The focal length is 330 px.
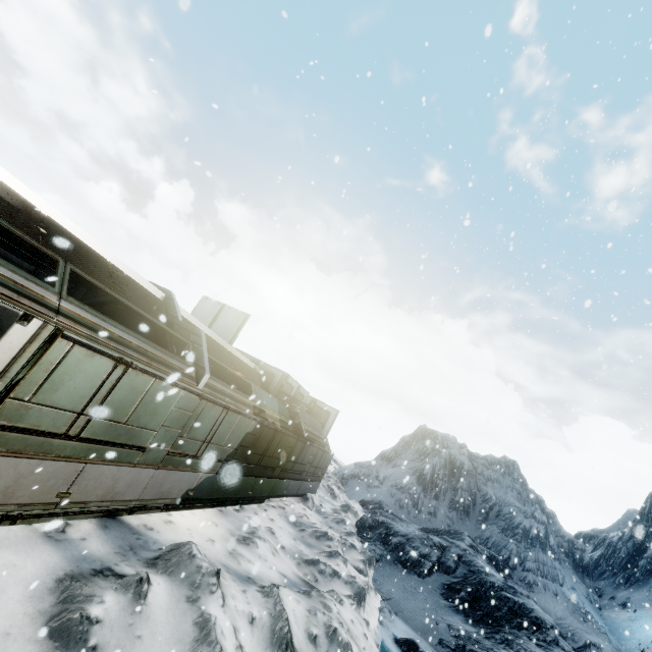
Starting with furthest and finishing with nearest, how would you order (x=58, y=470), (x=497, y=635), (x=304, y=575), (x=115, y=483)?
(x=497, y=635) > (x=304, y=575) > (x=115, y=483) > (x=58, y=470)

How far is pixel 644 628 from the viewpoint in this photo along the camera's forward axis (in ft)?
78.0

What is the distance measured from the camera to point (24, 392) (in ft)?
14.9

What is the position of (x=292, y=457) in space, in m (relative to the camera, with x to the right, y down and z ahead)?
(-1.46, 5.81, 14.35)

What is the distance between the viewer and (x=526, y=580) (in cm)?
2458

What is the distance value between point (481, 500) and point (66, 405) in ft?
121

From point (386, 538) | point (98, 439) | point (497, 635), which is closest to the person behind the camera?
point (98, 439)

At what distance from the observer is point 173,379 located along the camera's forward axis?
709cm

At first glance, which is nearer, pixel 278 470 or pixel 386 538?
pixel 278 470

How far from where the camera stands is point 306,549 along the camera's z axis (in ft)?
37.2

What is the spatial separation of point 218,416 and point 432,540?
1683 centimetres

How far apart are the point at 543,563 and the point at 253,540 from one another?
28.7 m

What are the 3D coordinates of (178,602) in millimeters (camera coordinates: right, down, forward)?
(-2342, 4401, 5188)

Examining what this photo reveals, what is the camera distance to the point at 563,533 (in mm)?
33781

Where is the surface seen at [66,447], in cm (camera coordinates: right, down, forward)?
(-424, 199, 534)

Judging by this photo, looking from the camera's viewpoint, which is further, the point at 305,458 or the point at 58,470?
the point at 305,458

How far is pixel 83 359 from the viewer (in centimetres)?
508

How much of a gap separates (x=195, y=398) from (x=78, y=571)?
11.2 ft

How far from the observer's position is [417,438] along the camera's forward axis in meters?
38.5

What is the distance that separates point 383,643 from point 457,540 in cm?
1388

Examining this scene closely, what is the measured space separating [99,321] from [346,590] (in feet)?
34.2

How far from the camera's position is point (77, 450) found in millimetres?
5523

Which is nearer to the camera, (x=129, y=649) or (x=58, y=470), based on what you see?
(x=129, y=649)
